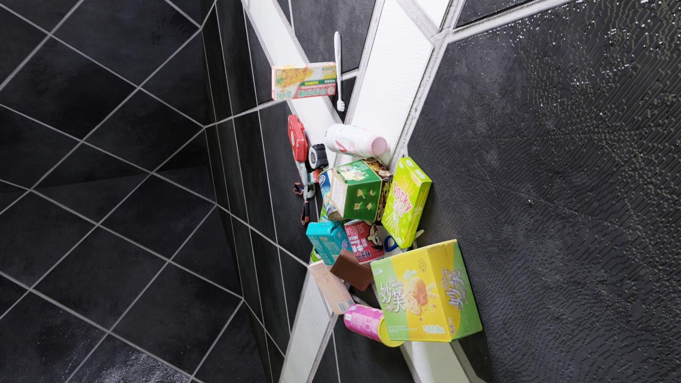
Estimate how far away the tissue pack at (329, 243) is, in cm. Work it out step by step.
Edge pixels: (311, 222), (333, 265)
Actual size across the view ≈ 12.0 cm
Size in pixels = √((333 - 311)² + (265 - 222)²) = 48 px
Focal length ≈ 490 px
Distance from the camera = focal length × actual size / size in pixels = 490 × 12.0 / 48 = 122.5 cm
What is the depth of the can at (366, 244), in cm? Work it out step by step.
Edge pixels: (355, 219), (370, 261)
Actual size across the view ≈ 9.8 cm
Size in pixels = √((370 - 355)² + (261 - 219)²) = 45 px
Distance from the camera = focal length × actual size / size in pixels = 490 × 9.8 / 45 = 106.7 cm
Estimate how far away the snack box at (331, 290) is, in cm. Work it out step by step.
Edge pixels: (314, 262), (344, 313)
Actual size across the view ≈ 16.0 cm
Size in pixels = √((344 - 314)² + (313 - 262)²) = 59 px
Distance from the camera = focal length × actual size / size in pixels = 490 × 16.0 / 59 = 132.9 cm
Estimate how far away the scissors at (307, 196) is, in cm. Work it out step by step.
Edge pixels: (312, 171), (304, 226)
Actual size across the view ≈ 17.5 cm
Size in pixels = √((312 - 304)² + (226 - 171)²) = 56 px
Distance from the camera = focal length × actual size / size in pixels = 490 × 17.5 / 56 = 153.1 cm
